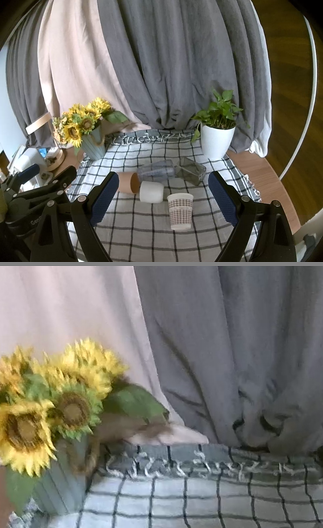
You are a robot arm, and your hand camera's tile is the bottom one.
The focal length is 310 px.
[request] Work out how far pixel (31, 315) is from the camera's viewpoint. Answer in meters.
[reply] Its depth is about 0.505 m.
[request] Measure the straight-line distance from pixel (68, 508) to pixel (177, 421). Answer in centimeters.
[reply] I get 29.6 cm.
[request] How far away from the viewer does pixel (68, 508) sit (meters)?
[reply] Somewhere near 0.474 m.
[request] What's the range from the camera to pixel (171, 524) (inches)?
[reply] About 18.0 in from the camera.
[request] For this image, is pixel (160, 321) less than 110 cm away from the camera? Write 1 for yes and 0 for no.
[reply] 1
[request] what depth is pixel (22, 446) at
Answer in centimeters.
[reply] It's roughly 34.6 cm from the lens.
